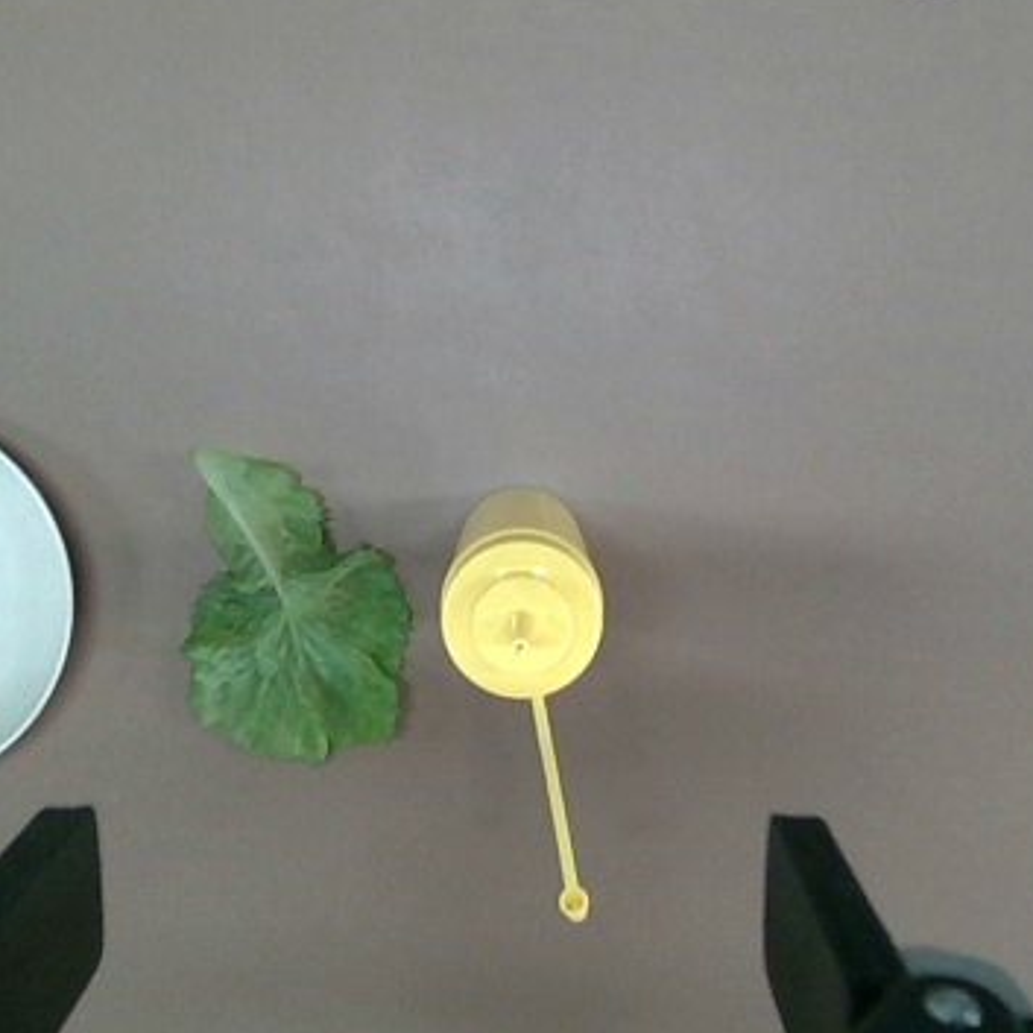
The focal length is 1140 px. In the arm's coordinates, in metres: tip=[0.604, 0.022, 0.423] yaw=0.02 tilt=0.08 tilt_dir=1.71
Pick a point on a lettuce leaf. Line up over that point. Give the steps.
Lettuce leaf: pixel (294, 618)
Spot straight below the gripper: (491, 568)
Offset right in the image ≈ -0.104 m
Offset up in the image ≈ -0.048 m
Image right, in the arm's axes = (cos(yaw), sin(yaw)) = (cos(0.02), sin(0.02)) = (1.000, 0.020)
Image up, in the arm's axes = (-sin(yaw), cos(yaw)) = (-0.020, 1.000)
Move = offset right × image right + offset up × image up = -0.104 × (1.000, 0.020) + (-0.048) × (-0.020, 1.000) = (-0.103, -0.050) m
Target = tip + move = (0.604, 0.022) + (-0.103, -0.050) = (0.501, -0.028) m
Distance to move = √((-0.103)² + (-0.050)²) = 0.114 m
Lined up to begin with (within 0.02 m)? 0.114 ≥ 0.02, so no
